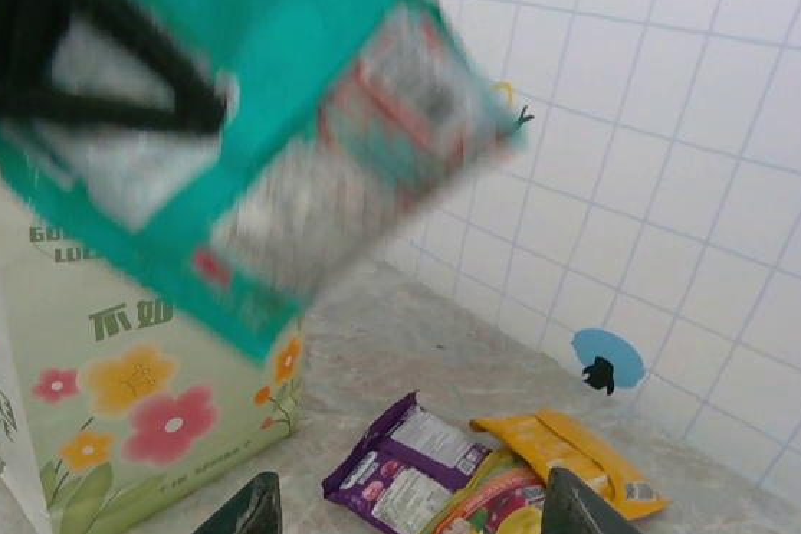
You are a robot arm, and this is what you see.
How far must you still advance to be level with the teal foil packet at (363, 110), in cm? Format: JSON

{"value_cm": 11.1}

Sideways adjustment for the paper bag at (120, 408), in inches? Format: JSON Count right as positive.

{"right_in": -7.0}

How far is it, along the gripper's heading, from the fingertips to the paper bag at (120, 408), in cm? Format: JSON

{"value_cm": 20.4}

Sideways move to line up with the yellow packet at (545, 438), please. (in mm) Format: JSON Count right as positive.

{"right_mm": 116}

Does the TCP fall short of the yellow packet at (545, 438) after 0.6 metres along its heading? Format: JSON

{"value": false}

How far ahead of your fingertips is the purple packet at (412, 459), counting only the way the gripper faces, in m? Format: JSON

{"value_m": 0.283}

